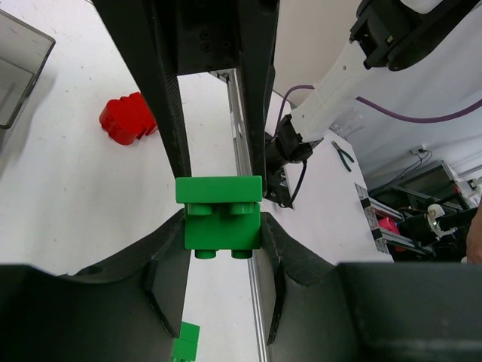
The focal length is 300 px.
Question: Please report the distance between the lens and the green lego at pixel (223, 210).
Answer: 12.1 cm

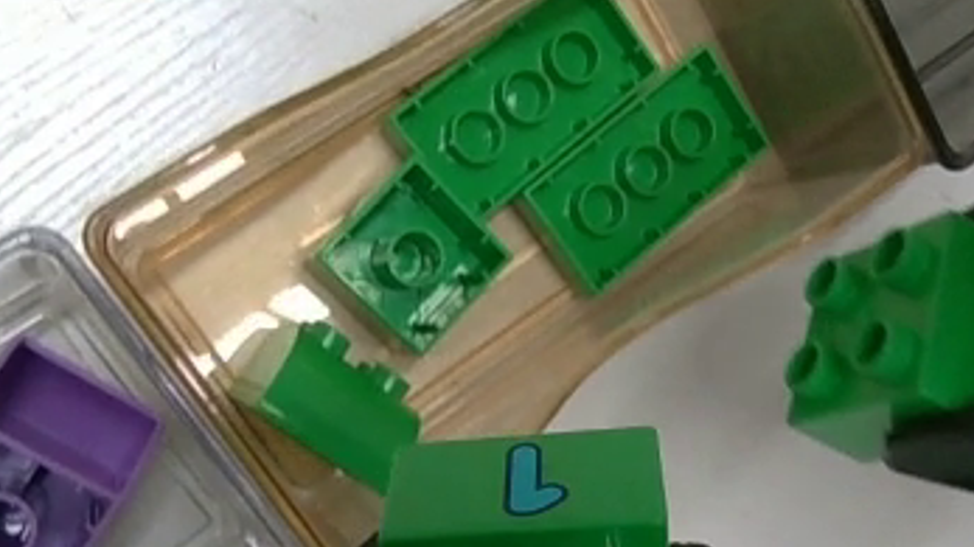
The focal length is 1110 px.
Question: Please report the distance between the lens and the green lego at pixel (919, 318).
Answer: 16.7 cm

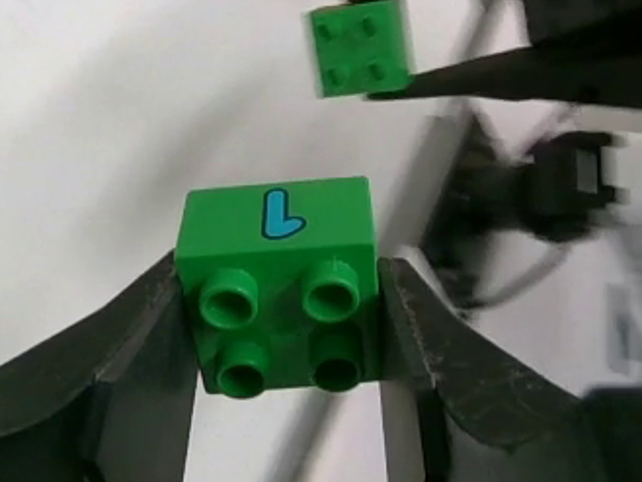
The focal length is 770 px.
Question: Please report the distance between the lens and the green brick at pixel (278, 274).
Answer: 12.1 cm

